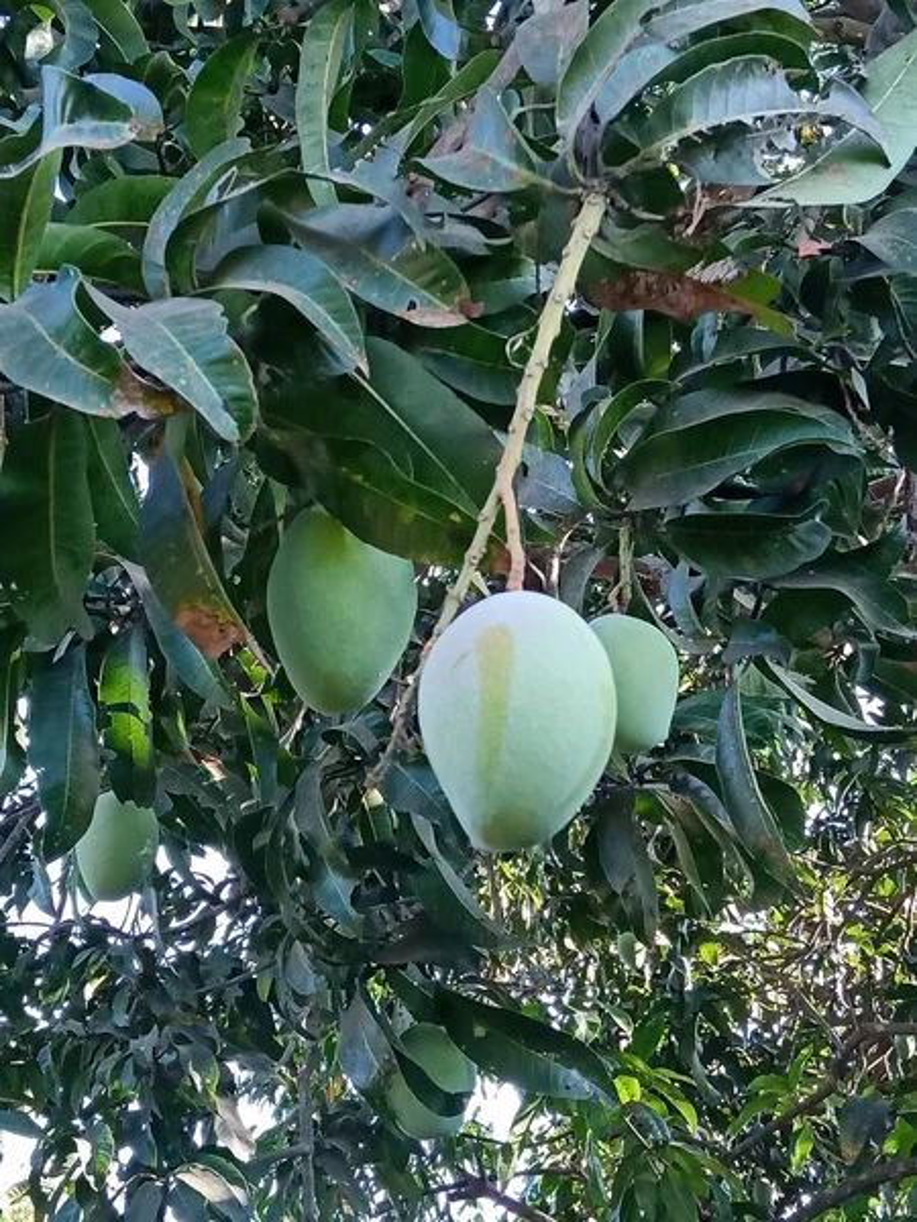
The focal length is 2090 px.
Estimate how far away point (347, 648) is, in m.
1.01
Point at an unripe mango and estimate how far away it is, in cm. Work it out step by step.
Pixel: (516, 717)
Endpoints: (510, 850), (522, 591)
Span in the image = √((522 - 510)² + (850 - 591)²) = 259 px
Real span ≈ 10.6 cm
Distance = focal length × real span / span in the image = 2090 × 10.6 / 259 = 85.5 cm
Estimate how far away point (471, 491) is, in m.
0.97
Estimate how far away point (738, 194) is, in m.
1.04
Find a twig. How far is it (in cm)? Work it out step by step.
Pixel: (508, 455)
Endpoints: (378, 785), (598, 194)
Span in the image = √((598 - 378)² + (785 - 194)²) = 631 px
Real span ≈ 26.3 cm
Distance = focal length × real span / span in the image = 2090 × 26.3 / 631 = 87.1 cm
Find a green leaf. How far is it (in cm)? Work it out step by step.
Pixel: (742, 104)
Endpoints: (634, 125), (858, 96)
Span in the image = √((858 - 634)² + (125 - 96)²) = 226 px
Real span ≈ 10.7 cm
Distance = focal length × real span / span in the image = 2090 × 10.7 / 226 = 99.0 cm
